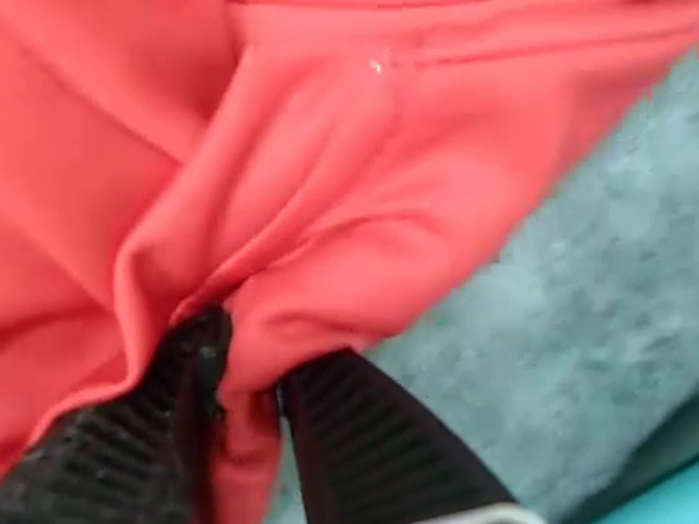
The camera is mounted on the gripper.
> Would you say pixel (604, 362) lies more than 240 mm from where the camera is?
no
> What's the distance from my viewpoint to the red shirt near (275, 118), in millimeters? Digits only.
112
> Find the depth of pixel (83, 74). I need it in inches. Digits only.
4.2
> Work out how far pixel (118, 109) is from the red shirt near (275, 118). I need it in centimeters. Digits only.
2.5
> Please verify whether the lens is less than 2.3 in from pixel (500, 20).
no
